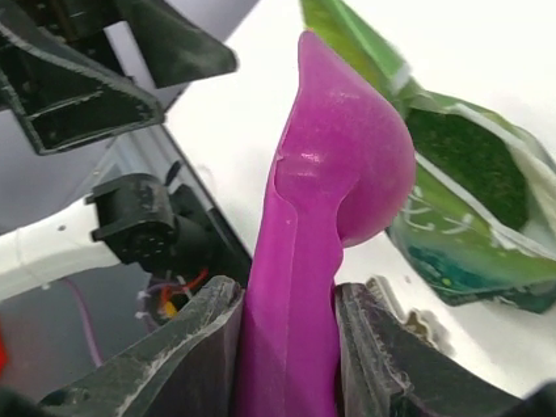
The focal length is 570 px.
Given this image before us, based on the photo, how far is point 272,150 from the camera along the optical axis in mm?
677

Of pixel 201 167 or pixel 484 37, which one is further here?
pixel 201 167

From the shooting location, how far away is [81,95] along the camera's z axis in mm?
315

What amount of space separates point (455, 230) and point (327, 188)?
19.8cm

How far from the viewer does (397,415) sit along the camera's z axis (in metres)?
0.060

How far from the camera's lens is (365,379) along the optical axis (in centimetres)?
8.5

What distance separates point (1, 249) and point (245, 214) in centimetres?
25.9

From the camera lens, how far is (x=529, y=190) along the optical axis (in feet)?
1.017

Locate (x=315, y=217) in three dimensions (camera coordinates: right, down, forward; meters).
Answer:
(0.010, 0.002, 0.152)

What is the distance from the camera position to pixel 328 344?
11.9 cm

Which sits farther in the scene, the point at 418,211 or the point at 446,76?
the point at 446,76

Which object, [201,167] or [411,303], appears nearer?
[411,303]

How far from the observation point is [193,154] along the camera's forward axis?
2.497ft

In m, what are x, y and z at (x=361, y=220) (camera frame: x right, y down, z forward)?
(0.025, 0.004, 0.169)

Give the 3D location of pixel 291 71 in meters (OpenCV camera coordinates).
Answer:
(0.018, -0.169, 0.698)

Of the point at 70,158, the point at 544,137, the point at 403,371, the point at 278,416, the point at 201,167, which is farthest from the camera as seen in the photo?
the point at 70,158

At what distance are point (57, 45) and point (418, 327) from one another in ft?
1.156

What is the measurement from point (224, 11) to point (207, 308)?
774 mm

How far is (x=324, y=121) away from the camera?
0.175 metres

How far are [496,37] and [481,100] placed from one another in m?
0.067

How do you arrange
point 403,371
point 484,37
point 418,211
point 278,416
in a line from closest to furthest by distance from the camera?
point 403,371 → point 278,416 → point 418,211 → point 484,37

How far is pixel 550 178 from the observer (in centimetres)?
28.9

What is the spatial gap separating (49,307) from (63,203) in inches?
6.68
